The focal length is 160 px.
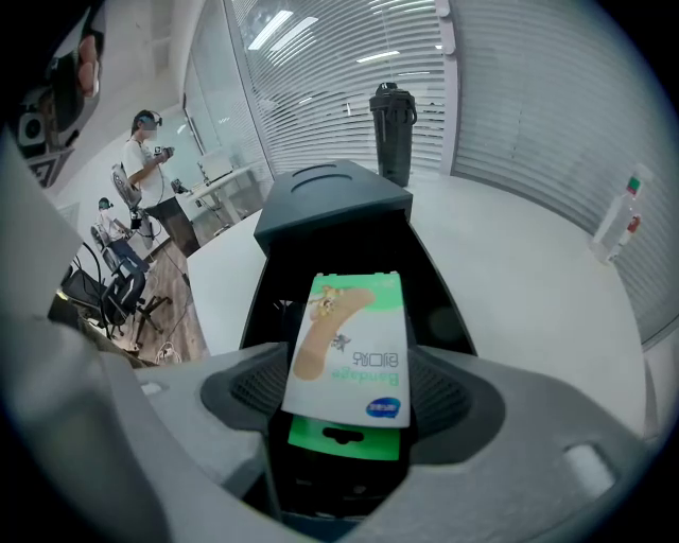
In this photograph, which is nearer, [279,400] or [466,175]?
[279,400]

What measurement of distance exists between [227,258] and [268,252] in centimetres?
15.2

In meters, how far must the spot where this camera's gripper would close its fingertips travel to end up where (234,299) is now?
0.134

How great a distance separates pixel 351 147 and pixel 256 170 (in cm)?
104.4

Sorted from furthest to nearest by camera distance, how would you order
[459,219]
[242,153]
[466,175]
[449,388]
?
[242,153]
[466,175]
[459,219]
[449,388]

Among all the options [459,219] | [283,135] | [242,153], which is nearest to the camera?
[459,219]

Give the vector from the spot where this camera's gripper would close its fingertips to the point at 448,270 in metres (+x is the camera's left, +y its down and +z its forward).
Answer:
(-0.122, -0.048, 0.045)

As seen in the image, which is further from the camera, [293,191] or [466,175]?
[466,175]

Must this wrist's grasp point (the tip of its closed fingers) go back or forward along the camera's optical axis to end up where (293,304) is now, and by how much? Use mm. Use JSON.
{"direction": "forward", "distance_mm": 43}

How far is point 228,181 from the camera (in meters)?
1.116

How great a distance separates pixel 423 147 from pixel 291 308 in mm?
520

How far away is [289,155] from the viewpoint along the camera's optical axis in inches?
31.14

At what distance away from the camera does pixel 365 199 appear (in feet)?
0.453

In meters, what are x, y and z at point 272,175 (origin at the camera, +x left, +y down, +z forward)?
(0.502, -0.669, 1.039)

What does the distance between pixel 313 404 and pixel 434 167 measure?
55.0 centimetres

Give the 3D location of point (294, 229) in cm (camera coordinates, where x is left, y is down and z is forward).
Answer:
(3.9, -3.1, 13.1)

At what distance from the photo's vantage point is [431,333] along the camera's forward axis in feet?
0.337

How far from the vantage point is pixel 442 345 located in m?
0.088

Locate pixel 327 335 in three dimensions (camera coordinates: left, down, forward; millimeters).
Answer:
(8, 44, 96)

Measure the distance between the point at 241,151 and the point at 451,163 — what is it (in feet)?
5.306

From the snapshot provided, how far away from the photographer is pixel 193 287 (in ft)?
0.639

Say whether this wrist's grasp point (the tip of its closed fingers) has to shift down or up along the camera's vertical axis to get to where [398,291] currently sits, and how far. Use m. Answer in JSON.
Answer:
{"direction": "up", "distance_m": 0.036}

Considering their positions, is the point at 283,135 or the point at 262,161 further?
the point at 262,161

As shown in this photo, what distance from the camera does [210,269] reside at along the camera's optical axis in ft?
0.714

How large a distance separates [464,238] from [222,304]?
32.0 cm

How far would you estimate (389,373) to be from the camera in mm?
79

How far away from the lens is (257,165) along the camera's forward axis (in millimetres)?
1088
